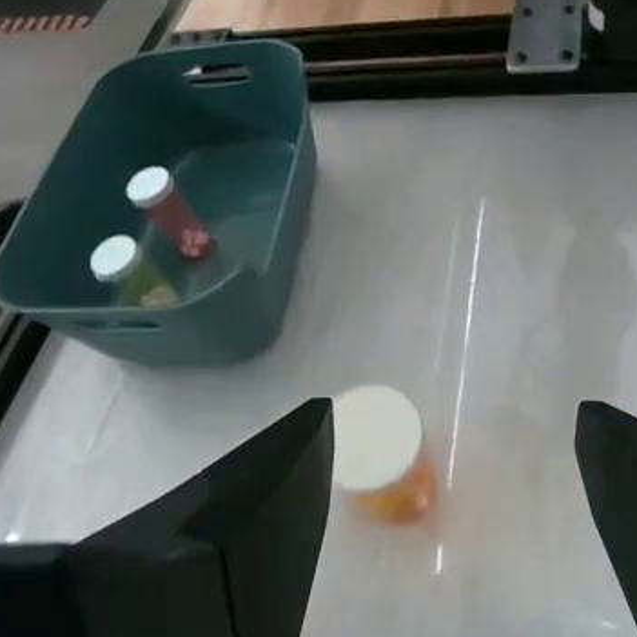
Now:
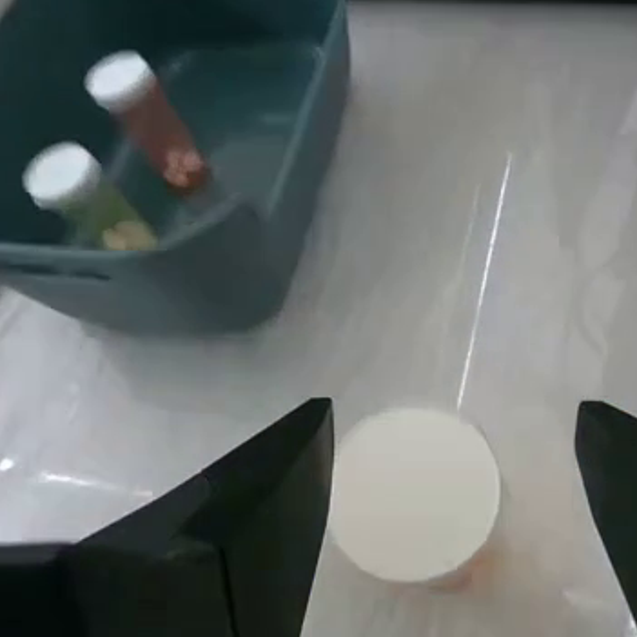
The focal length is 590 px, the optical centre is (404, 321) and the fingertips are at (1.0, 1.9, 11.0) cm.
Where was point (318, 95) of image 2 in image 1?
[294, 180]
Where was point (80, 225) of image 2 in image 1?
[122, 291]
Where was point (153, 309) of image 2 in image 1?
[182, 348]
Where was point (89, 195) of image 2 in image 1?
[133, 269]
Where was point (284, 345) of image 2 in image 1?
[278, 367]
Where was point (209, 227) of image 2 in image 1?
[222, 286]
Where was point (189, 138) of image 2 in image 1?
[199, 222]
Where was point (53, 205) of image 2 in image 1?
[110, 279]
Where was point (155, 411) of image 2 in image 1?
[185, 426]
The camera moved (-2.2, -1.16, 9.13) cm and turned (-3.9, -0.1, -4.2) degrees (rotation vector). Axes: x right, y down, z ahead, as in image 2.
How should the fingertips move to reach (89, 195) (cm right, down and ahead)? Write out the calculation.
Match in image 1: (133, 269)
Lens distortion: small
Without the rotation = (133, 269) rotated by (3.9, 0.1, 4.2) degrees = (138, 208)
Disparity in x = 138 - 89 = 49 px
Pixels from centre = 138 - 404 = -266 px
Depth = (focal length * move right - pixels from centre * move ahead) / disparity = (590 * (-2.2) - (-266) * 9.13) / 49 = (-1298 - (-2428.58)) / 49 = 1130.58 / 49 = 23.1 cm
Right of the camera = (x - centre x) * depth / focal length = (89 - 404) * 23.1 / 590 = -12.3 cm
Down from the camera = (y - centre y) * depth / focal length = (195 - 321) * 23.1 / 590 = -4.9 cm
From the fingertips = (right, down, depth) - fingertips = (-12.3, -4.9, 23.1) - (1.0, 1.9, 11.0) = (-13.3, -6.8, 12.1) cm
Would the fingertips close on that exact spot? no
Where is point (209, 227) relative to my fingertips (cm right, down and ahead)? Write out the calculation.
Match in image 1: (222, 286)
Lens distortion: small
Without the rotation = (222, 286) rotated by (3.9, 0.1, 4.2) degrees = (226, 232)
Disparity in x = 226 - 209 = 17 px
Pixels from centre = 226 - 404 = -178 px
Depth = (focal length * move right - pixels from centre * move ahead) / disparity = (590 * (-2.2) - (-178) * 9.13) / 17 = (-1298 - (-1625.14)) / 17 = 327.14 / 17 = 19.2 cm
Right of the camera = (x - centre x) * depth / focal length = (209 - 404) * 19.2 / 590 = -6.3 cm
Down from the camera = (y - centre y) * depth / focal length = (227 - 321) * 19.2 / 590 = -3.1 cm
From the fingertips = (right, down, depth) - fingertips = (-6.3, -3.1, 19.2) - (1.0, 1.9, 11.0) = (-7.3, -5.0, 8.2) cm
Would the fingertips close on that exact spot? no
